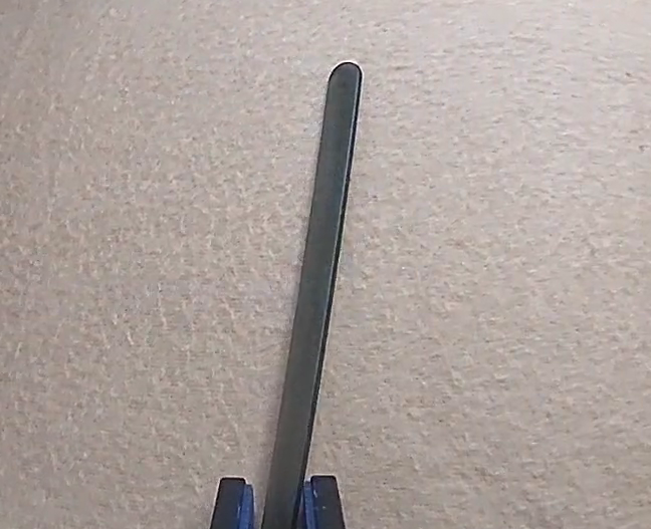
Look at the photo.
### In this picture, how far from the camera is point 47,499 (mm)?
130 mm

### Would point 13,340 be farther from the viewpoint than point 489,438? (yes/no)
yes

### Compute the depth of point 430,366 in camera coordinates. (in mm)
131 mm

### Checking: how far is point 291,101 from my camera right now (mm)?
163 mm

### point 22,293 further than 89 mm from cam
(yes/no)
yes

